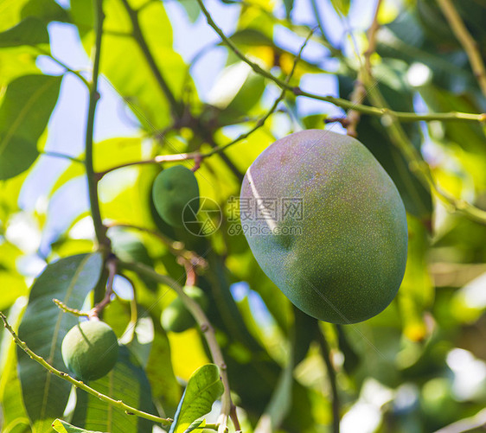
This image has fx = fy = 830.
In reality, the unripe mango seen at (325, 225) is 0.09 m wide.
